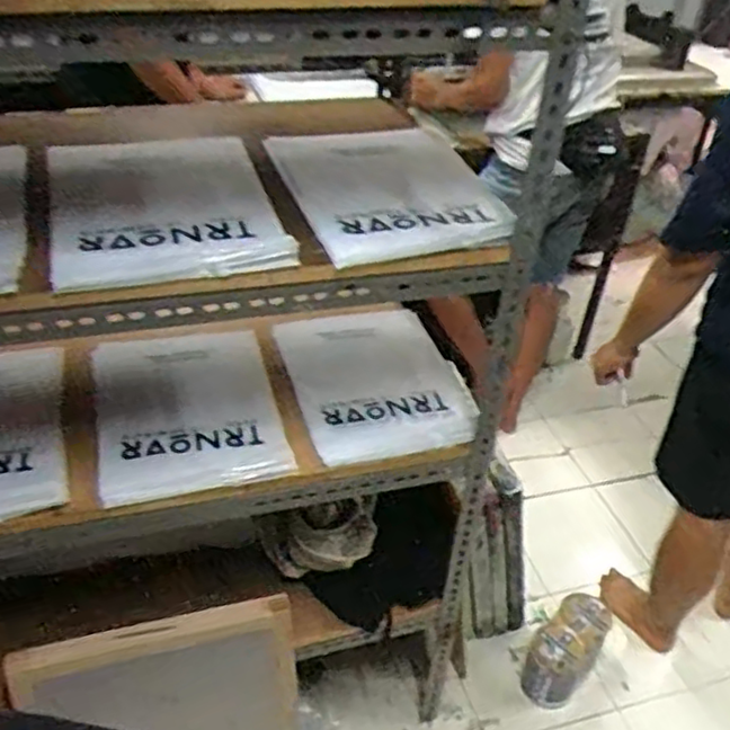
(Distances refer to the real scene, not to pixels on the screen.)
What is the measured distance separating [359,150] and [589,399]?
149.6cm

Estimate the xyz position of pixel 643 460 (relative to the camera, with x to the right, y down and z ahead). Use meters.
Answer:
(0.805, 0.275, 2.208)

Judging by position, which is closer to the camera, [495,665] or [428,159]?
[428,159]

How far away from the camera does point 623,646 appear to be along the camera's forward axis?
5.603 feet

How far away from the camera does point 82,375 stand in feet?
3.535

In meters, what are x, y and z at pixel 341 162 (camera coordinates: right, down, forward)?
(-0.032, -0.280, 1.061)

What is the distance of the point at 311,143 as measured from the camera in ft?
3.566

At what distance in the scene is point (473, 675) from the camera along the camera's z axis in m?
1.728

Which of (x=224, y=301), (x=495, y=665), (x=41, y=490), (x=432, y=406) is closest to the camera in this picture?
(x=224, y=301)

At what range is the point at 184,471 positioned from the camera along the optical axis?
39.43 inches

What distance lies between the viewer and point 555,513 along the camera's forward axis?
6.632ft

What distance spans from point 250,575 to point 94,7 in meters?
0.931

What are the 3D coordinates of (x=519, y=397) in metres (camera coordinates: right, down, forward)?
(0.470, 0.097, 2.319)

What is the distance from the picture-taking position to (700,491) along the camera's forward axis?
1415mm

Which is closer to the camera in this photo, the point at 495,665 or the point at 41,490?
the point at 41,490

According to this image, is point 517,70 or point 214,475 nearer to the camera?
point 214,475

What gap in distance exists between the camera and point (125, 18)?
62.0 centimetres

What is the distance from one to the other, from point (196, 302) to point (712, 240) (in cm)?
79.0

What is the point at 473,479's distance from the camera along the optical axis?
1.140 meters

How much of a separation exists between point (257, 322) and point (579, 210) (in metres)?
1.018

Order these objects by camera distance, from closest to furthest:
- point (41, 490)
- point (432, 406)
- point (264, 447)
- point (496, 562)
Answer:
point (41, 490)
point (264, 447)
point (432, 406)
point (496, 562)

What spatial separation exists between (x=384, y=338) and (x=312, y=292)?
0.484 m

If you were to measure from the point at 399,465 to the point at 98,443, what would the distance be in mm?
406
